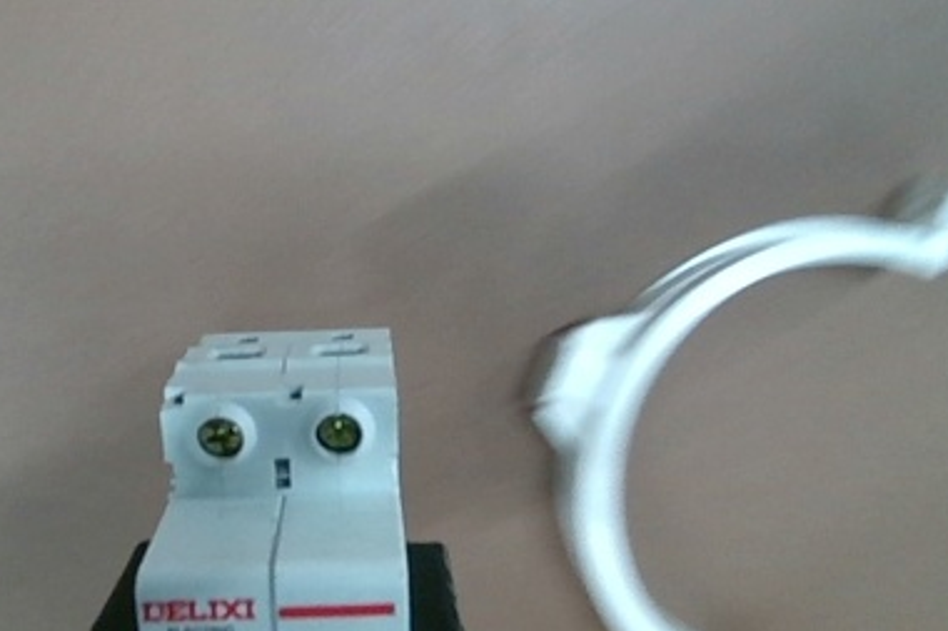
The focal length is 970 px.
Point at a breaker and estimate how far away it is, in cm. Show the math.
Pixel: (280, 597)
Edges: (138, 581), (407, 581)
Size in pixels = 407 - 138 = 269 px
True size ≈ 3.6 cm
Depth = focal length * true size / size in pixels = 970 * 3.6 / 269 = 13.0 cm
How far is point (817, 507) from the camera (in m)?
0.245
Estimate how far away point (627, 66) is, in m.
0.228
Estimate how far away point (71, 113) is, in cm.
22.8
